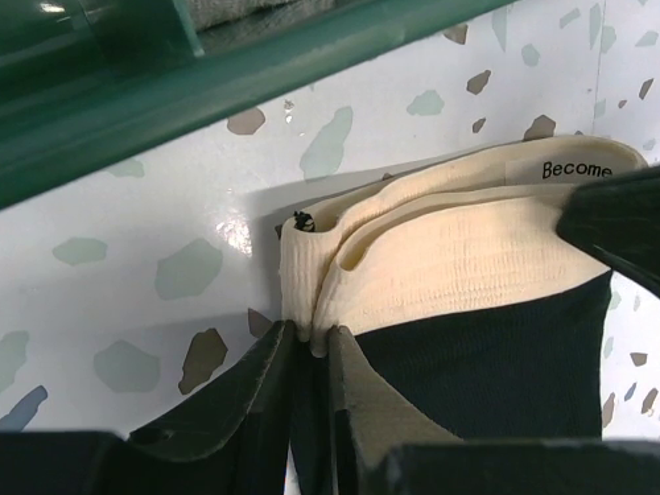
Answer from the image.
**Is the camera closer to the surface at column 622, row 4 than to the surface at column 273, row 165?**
No.

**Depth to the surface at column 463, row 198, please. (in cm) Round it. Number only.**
16

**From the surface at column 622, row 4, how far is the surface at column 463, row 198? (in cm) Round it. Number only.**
10

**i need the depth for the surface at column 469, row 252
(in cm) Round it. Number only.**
16

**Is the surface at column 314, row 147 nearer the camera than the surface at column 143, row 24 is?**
No.

